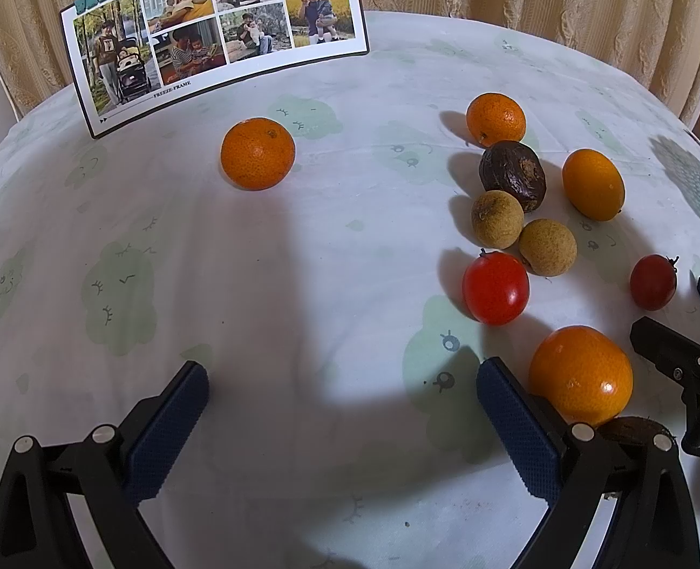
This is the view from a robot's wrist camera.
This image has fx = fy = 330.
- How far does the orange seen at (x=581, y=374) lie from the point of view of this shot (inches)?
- ~3.3 inches.
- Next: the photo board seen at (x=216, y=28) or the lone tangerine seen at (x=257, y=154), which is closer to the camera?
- The lone tangerine.
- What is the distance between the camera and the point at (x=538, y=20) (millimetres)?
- ~479 millimetres.
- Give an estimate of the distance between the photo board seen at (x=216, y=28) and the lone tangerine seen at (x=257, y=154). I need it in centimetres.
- ~19.6 centimetres.
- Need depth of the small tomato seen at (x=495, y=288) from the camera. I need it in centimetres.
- ~11.2 centimetres.
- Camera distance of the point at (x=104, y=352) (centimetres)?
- ~11.5 centimetres.
